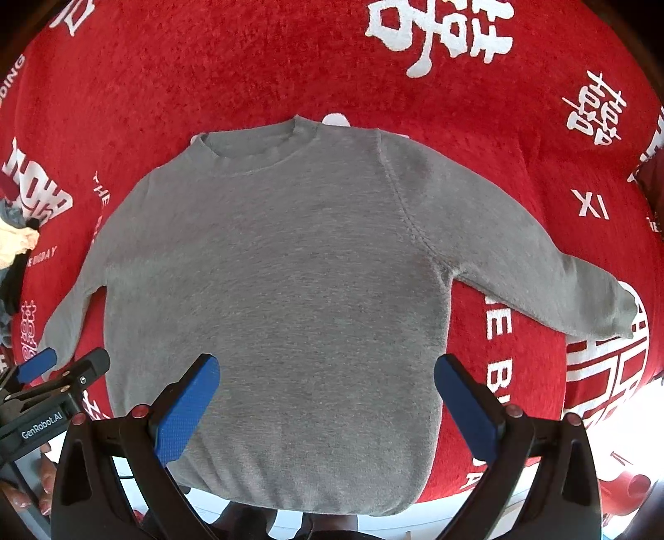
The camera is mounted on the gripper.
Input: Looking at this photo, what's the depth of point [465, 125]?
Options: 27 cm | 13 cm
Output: 27 cm
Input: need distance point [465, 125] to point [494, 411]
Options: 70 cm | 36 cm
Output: 36 cm
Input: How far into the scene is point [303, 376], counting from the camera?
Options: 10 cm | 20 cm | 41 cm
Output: 20 cm
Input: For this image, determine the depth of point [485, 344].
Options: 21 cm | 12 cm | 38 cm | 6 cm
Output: 21 cm
